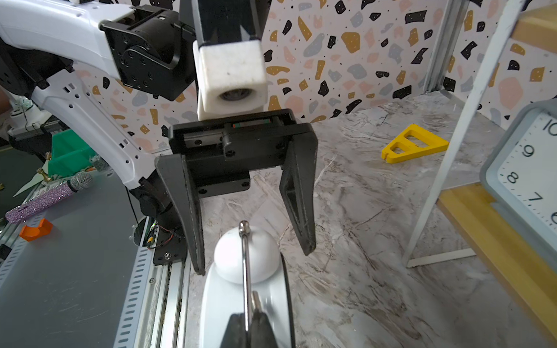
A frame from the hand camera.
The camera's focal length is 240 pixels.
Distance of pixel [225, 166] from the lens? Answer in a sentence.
Pixel [225, 166] sits 20.4 cm from the camera.

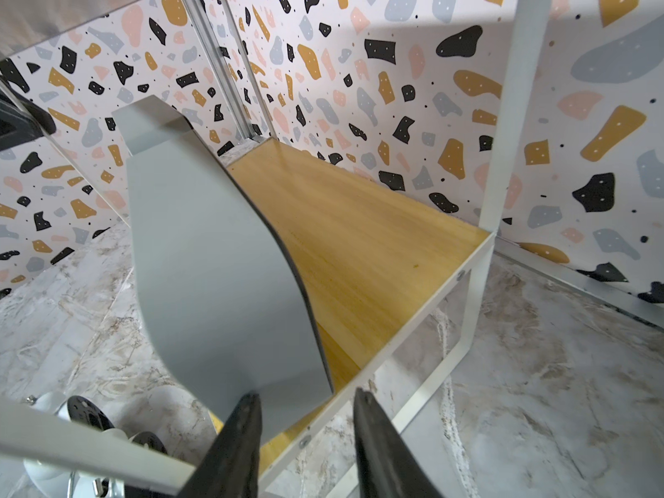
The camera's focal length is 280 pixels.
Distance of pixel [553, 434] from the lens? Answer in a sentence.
Pixel [553, 434] sits 25.0 cm from the camera.

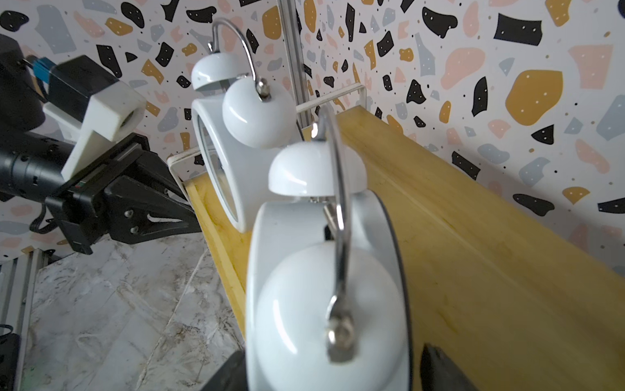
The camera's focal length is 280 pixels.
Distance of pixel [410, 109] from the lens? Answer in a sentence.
Pixel [410, 109] sits 48.5 cm from the camera.

